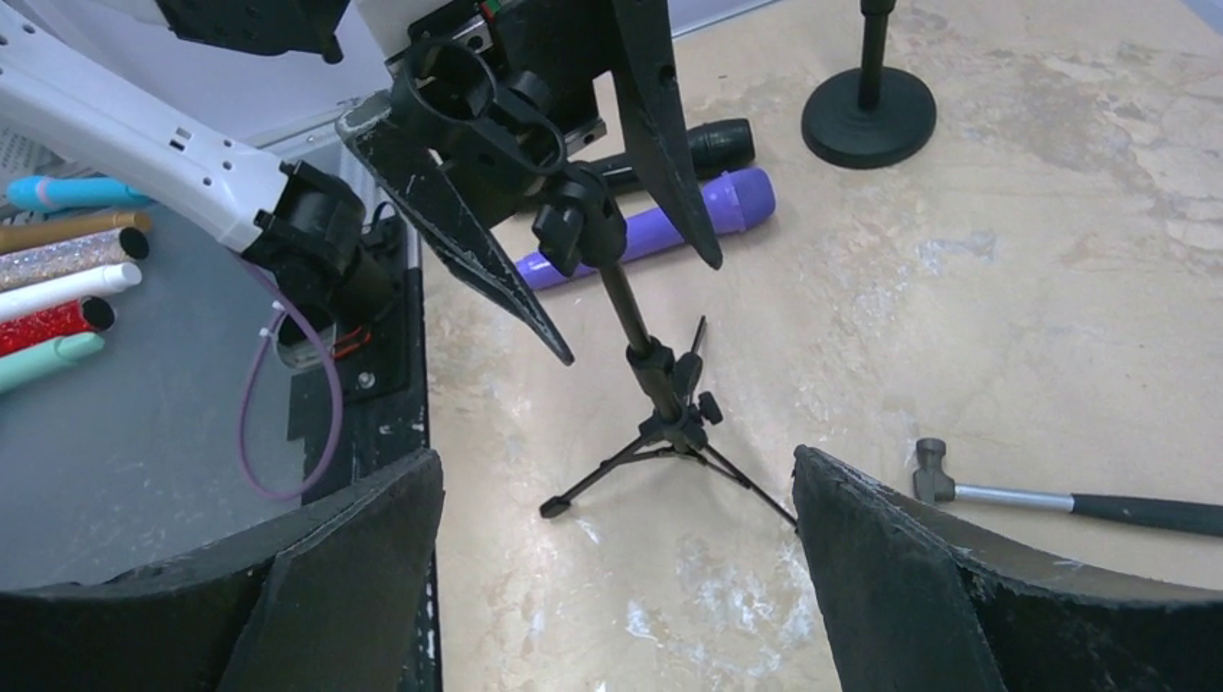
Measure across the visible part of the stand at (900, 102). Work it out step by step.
True size ≈ 9.2 cm
Opposite edges: (844, 72), (935, 121)
Size in pixels = sqrt((935 - 844)^2 + (121 - 72)^2) = 103 px
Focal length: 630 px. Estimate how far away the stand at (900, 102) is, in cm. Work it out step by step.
Distance from the camera = focal length * true size / size in pixels = 630 * 9.2 / 103 = 56.3 cm
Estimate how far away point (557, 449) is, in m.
0.478
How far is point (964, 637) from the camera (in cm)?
7.4
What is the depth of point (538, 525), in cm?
45.3
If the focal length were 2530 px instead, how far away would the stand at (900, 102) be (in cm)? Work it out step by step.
Distance from the camera = focal length * true size / size in pixels = 2530 * 9.2 / 103 = 226.0 cm
